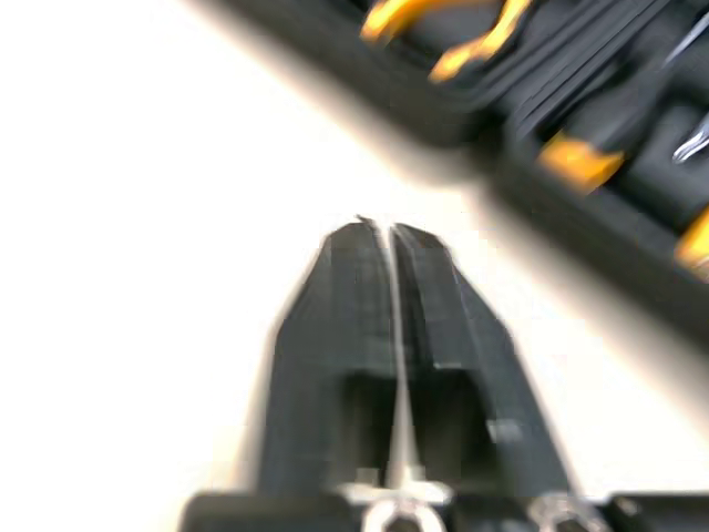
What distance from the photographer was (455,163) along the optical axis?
0.569 feet

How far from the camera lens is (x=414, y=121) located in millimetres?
171

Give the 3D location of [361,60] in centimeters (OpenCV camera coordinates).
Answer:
(0.3, -8.2, 17.4)

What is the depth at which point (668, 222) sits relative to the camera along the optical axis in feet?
0.474

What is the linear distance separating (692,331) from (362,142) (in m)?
0.132

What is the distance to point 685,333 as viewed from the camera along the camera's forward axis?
0.131 m

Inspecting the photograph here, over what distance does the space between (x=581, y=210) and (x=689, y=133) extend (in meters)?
0.064

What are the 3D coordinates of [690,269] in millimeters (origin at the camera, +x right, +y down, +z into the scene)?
(95, 1, 122)

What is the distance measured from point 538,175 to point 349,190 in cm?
6.7

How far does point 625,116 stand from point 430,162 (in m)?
0.073

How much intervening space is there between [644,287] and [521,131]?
0.064 m

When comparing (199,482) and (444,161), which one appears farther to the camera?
(444,161)

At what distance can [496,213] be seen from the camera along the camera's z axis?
160mm

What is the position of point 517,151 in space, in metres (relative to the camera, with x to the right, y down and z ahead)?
(0.054, -0.038, 0.144)

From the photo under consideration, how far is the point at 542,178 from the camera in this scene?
0.140m

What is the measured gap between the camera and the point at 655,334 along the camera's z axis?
13.5cm

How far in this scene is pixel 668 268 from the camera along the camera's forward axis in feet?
0.412

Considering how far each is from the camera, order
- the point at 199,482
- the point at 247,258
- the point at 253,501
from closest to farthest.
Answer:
the point at 253,501 < the point at 199,482 < the point at 247,258

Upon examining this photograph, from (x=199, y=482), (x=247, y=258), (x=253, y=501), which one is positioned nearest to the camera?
(x=253, y=501)

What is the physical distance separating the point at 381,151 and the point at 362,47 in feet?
0.136

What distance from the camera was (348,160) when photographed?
177 mm

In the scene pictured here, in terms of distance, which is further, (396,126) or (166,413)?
(396,126)

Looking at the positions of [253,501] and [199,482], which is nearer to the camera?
[253,501]
